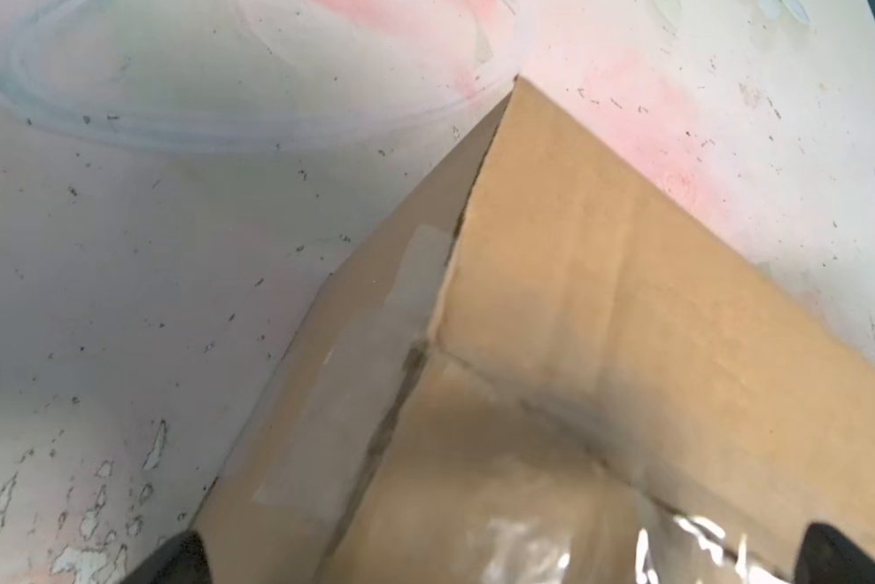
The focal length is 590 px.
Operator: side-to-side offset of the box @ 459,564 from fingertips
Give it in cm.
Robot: 0.6 cm to the left
